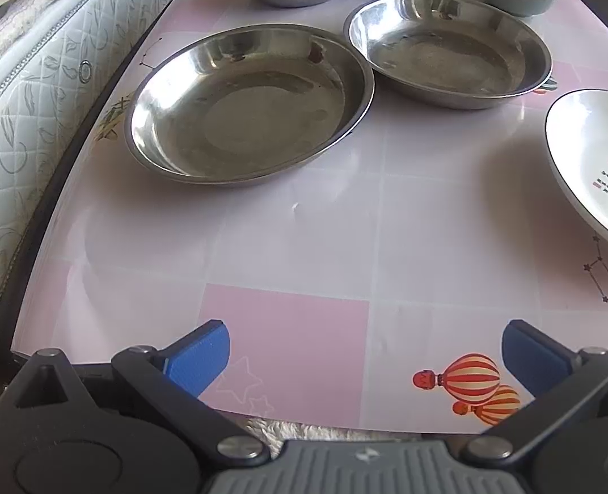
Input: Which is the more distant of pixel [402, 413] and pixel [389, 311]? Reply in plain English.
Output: Measured from the camera, the farther of pixel [402, 413] and pixel [389, 311] is pixel [389, 311].
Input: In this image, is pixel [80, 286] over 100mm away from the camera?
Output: Yes
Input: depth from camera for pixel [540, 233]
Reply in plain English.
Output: Looking through the camera, pixel [540, 233] is about 257mm away.
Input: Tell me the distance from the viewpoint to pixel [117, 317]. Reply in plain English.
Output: The picture puts pixel [117, 317] at a depth of 253mm.
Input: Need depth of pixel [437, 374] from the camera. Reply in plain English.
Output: In camera coordinates, pixel [437, 374] has a depth of 218mm.
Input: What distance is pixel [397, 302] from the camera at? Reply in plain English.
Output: Pixel [397, 302] appears at a camera distance of 243mm.
